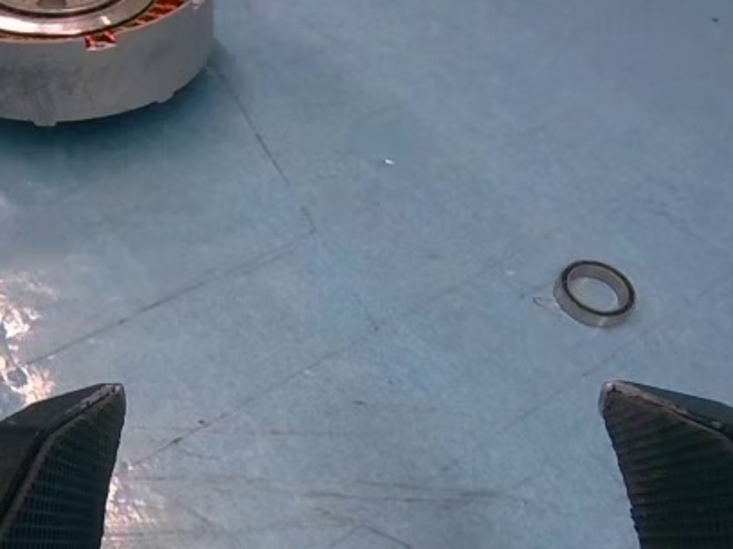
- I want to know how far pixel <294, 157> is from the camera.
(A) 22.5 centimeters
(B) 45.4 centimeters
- (A)
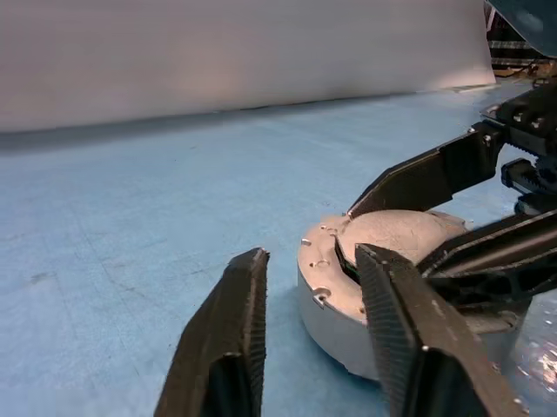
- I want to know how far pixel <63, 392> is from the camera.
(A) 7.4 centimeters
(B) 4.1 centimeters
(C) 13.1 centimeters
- (C)
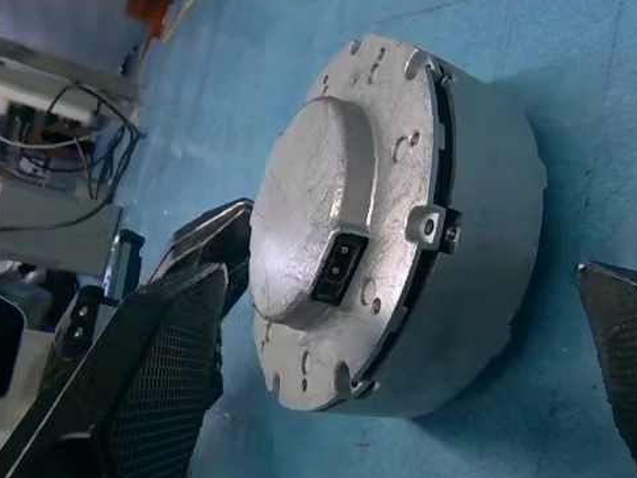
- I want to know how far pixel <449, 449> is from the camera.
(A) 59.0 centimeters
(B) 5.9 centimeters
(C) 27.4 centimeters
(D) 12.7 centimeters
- (D)
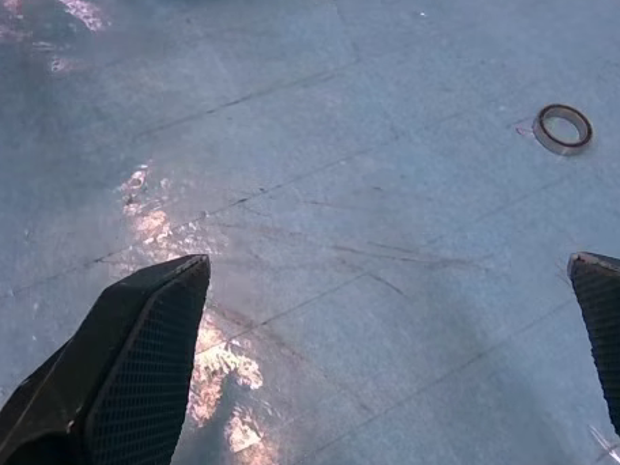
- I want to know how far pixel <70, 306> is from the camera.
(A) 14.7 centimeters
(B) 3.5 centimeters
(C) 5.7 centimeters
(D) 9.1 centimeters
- (A)
